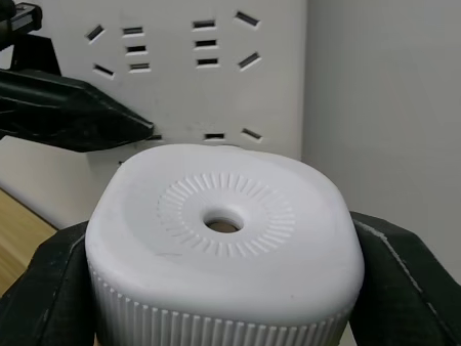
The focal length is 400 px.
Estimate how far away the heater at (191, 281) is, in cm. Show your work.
True size ~ 4.9 cm
Edges: (88, 264), (352, 310)
Size in pixels = sqrt((352 - 88)**2 + (310 - 264)**2) = 268 px
Distance from the camera = focal length * true size / size in pixels = 400 * 4.9 / 268 = 7.3 cm
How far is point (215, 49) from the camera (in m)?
0.135
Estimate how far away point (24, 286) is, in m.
0.069
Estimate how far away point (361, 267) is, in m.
0.077
